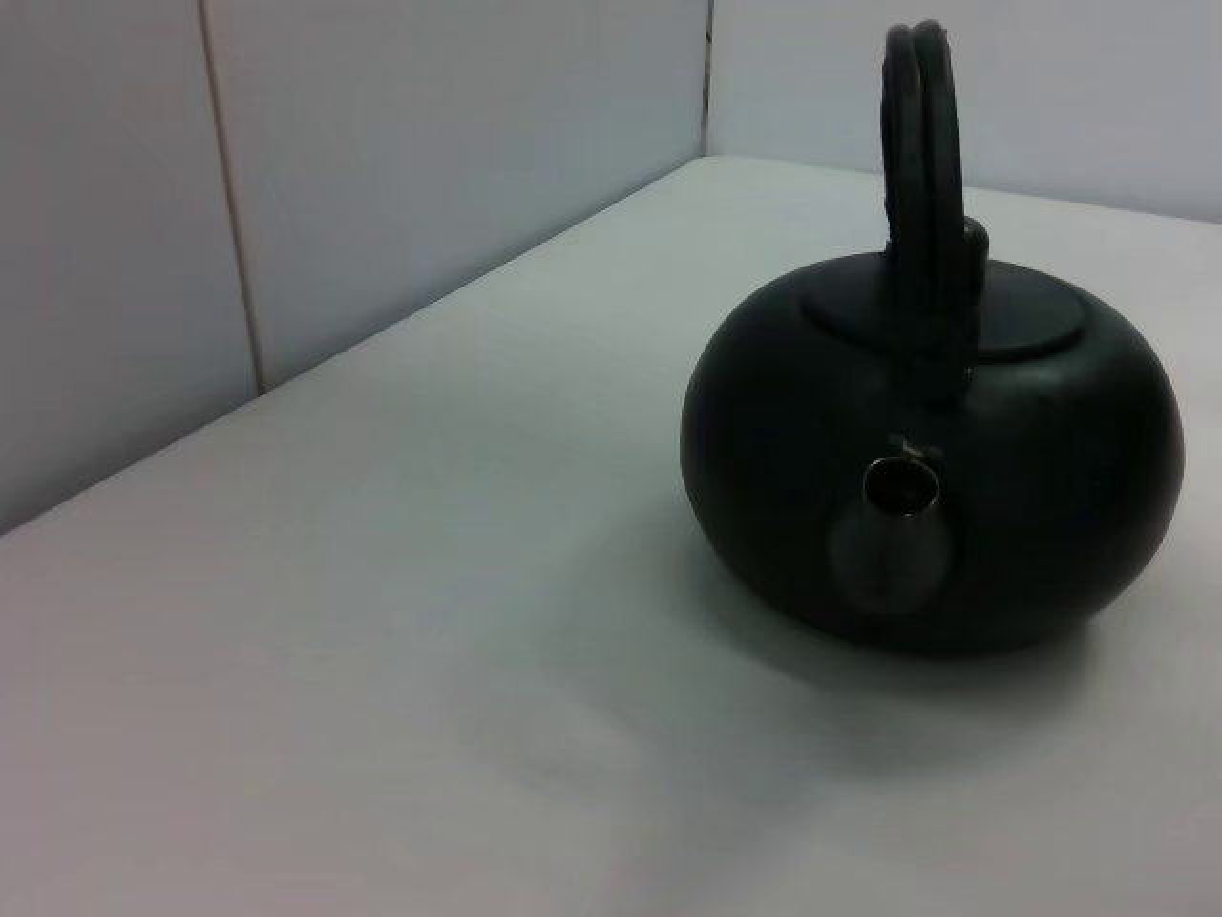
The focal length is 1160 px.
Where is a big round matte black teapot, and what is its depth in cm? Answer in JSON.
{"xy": [936, 440], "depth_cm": 27.3}
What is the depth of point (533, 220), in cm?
60.3
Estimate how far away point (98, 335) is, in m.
0.390
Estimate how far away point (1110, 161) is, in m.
0.653
